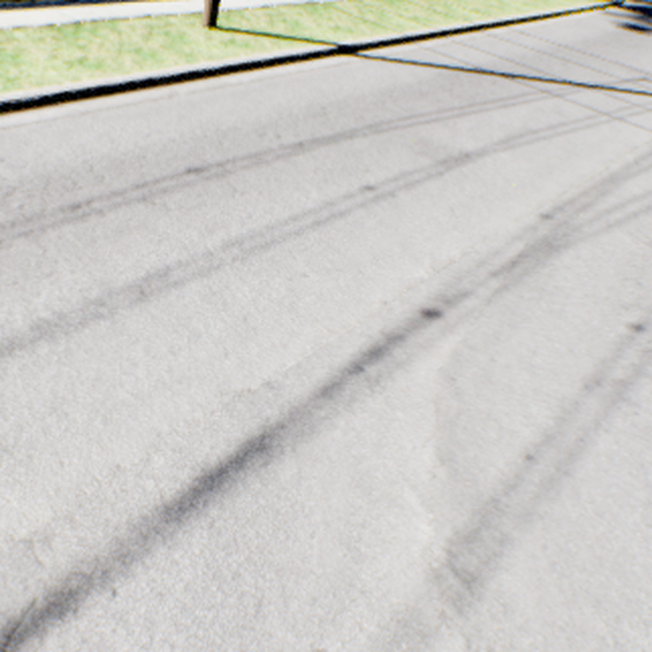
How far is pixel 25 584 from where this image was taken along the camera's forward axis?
265cm

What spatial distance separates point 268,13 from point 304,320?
28.3 ft

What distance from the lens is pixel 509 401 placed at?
14.9ft

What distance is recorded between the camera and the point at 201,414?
3.71 meters

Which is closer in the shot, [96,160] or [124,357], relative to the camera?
[124,357]

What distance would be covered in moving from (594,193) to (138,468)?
656 cm

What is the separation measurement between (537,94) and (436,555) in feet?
30.9

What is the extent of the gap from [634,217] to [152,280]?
18.2ft

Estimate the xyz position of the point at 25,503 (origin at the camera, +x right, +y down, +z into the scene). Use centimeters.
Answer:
(-146, 86, 294)

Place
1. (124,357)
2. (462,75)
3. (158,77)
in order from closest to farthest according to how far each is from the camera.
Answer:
(124,357), (158,77), (462,75)

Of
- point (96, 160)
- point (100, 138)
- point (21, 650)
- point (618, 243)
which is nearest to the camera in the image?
point (21, 650)

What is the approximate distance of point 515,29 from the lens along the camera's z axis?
49.4 feet

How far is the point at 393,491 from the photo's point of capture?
3655 mm

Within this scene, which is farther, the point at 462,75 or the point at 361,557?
the point at 462,75

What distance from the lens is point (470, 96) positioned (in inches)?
400

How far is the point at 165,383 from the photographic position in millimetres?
3822

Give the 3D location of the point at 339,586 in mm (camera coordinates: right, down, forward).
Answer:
(39, 1223, 3099)

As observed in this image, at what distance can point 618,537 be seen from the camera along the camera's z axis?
12.6 ft

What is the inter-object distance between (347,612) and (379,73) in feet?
29.0

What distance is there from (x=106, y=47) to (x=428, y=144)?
14.1ft

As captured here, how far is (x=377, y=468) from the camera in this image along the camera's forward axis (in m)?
3.75

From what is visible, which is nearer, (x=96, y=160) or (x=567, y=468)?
(x=567, y=468)

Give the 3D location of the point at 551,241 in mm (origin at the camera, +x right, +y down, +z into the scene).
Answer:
(2095, -810, 6689)
